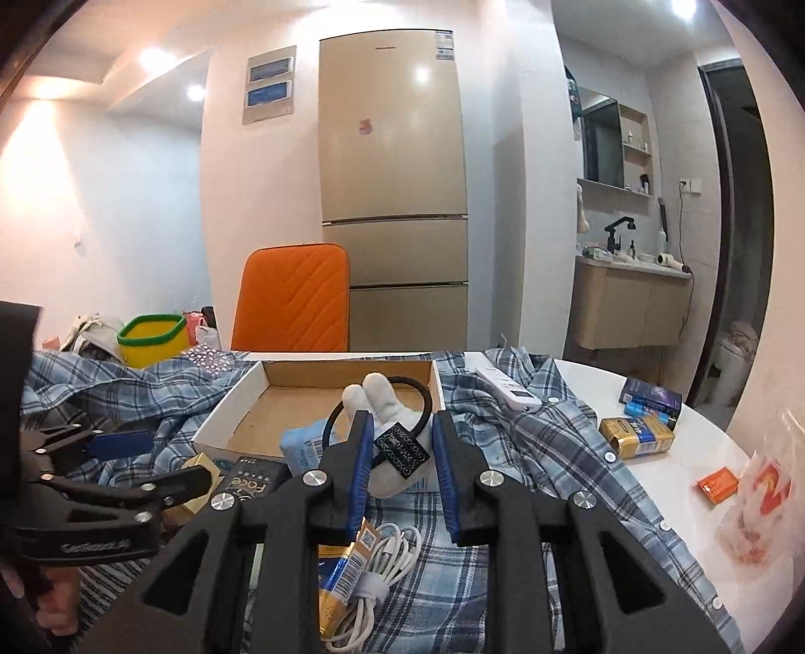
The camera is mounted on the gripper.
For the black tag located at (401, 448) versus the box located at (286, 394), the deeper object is the box.
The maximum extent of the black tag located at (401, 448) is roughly 2.0 cm.
